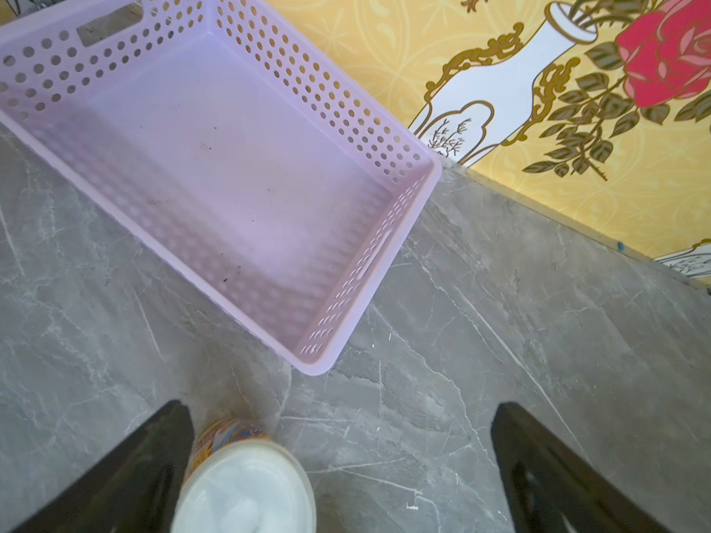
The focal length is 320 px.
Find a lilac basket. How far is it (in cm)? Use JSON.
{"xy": [199, 119], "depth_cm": 36.1}
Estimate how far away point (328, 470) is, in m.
0.29
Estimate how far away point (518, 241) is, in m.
0.47
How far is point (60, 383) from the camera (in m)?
0.24
